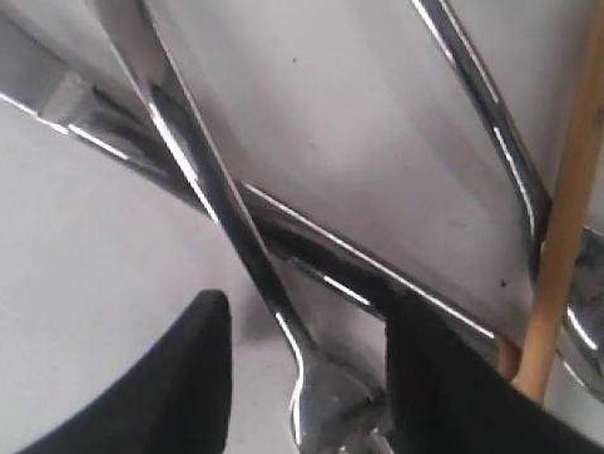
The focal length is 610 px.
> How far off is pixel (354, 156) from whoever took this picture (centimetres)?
~12.7 centimetres
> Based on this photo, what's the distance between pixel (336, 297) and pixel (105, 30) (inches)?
~2.8 inches
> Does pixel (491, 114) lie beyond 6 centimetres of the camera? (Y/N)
Y
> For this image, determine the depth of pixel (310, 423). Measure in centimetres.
~13.5 centimetres
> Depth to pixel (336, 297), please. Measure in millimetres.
~131 millimetres
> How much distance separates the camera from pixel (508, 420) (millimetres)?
~77 millimetres
